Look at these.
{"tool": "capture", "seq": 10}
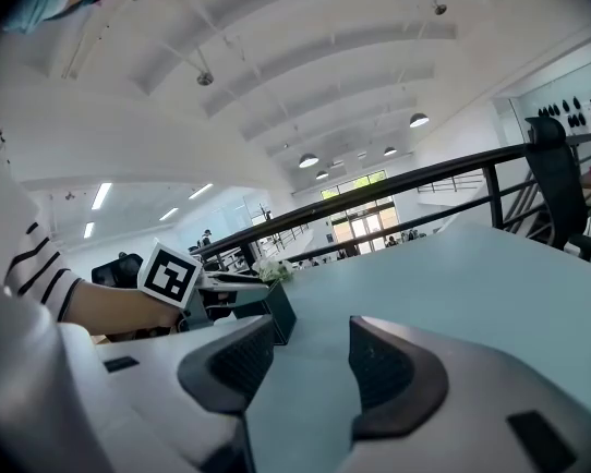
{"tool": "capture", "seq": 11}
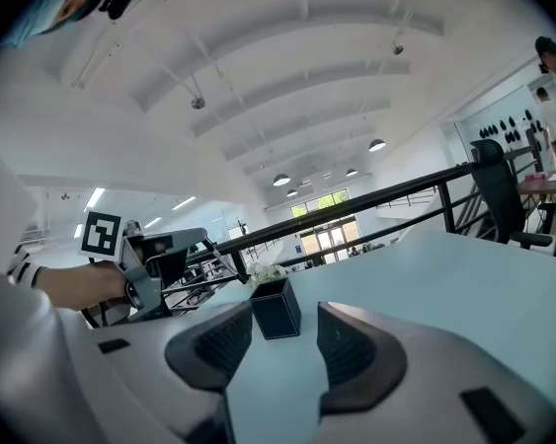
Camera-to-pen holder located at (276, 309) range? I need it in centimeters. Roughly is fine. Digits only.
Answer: 31
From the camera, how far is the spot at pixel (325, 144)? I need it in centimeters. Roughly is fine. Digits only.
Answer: 525
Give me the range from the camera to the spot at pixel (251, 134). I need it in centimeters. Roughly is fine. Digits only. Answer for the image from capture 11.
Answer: 410
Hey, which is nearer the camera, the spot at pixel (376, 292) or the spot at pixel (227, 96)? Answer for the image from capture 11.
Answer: spot at pixel (376, 292)
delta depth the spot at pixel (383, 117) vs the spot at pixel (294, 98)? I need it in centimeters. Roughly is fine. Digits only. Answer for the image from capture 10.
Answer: 117
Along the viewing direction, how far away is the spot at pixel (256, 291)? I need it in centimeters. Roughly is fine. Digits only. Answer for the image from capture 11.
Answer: 36
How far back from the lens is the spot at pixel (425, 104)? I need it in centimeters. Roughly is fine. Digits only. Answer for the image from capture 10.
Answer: 343
